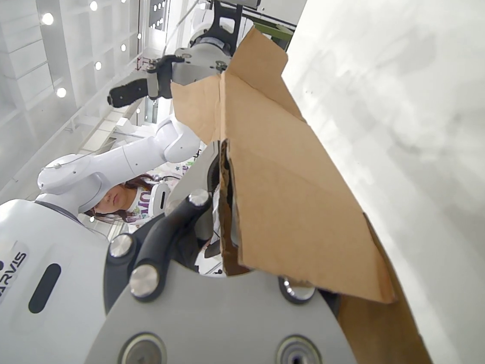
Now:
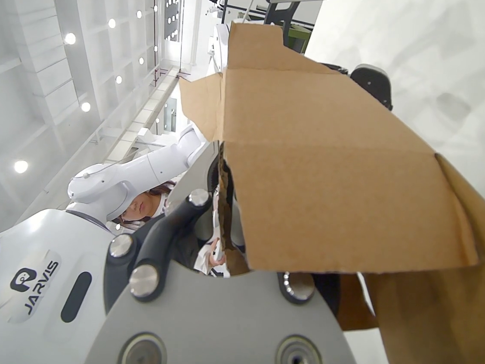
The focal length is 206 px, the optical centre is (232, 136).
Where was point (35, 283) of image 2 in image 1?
[2, 274]
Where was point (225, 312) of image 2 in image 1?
on the gripper
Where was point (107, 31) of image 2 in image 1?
[88, 13]
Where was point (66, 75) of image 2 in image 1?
[41, 57]
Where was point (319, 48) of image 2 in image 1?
[299, 51]
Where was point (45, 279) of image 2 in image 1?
[13, 270]
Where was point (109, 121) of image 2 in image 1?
[86, 109]
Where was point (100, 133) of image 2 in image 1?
[76, 121]
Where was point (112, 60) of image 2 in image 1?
[92, 44]
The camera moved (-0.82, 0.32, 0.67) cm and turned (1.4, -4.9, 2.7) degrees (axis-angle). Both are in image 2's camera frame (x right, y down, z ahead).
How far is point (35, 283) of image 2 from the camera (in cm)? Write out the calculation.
In image 1: (2, 274)
Lens distortion: too large to triangulate
Estimated depth ~ 25.9 cm
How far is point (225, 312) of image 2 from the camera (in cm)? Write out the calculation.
In image 1: it moves with the camera, so can't triangulate
Estimated depth ~ 4.6 cm
